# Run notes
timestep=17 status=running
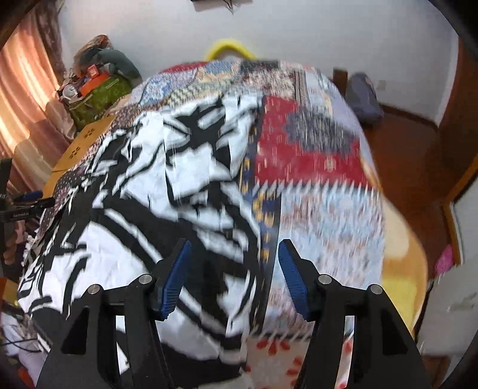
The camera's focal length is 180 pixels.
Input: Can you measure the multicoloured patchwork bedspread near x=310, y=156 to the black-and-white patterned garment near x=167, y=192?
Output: 18.2 centimeters.
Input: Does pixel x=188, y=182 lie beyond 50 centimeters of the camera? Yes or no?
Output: No.
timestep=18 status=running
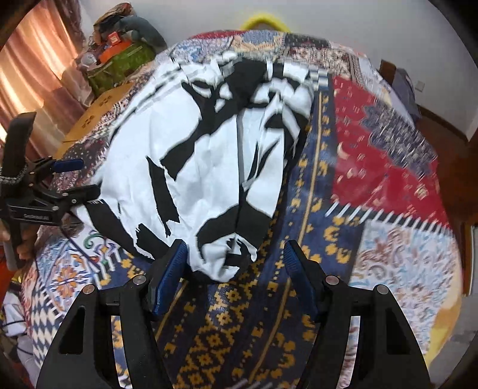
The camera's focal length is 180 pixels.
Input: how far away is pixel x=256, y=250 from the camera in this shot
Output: 11.4 centimeters.
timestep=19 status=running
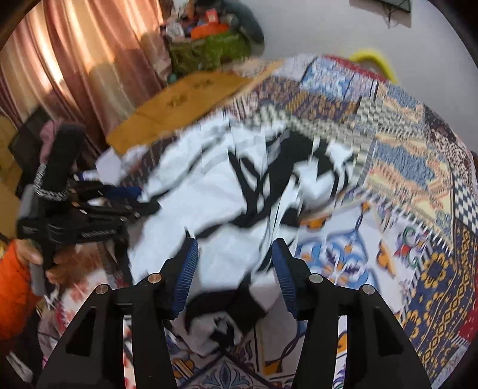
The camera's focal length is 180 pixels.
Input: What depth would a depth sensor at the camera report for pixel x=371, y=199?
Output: 15.0 centimeters.
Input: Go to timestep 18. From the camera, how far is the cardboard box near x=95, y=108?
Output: 61.1 centimeters.
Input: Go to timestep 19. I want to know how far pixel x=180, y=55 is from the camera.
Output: 116.8 centimeters.
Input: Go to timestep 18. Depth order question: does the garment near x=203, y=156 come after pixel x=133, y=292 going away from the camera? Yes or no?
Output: Yes.
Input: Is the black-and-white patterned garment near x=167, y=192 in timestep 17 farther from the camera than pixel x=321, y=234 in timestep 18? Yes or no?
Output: Yes.
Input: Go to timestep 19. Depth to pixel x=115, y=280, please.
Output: 16.2 centimeters.
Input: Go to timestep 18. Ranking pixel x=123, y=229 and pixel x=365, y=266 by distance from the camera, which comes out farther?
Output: Pixel x=123, y=229.
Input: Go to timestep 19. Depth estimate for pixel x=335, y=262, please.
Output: 13.0 centimeters.
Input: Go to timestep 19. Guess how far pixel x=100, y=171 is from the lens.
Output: 60.6 centimeters.
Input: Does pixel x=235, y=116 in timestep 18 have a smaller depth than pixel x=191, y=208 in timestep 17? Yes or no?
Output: Yes.
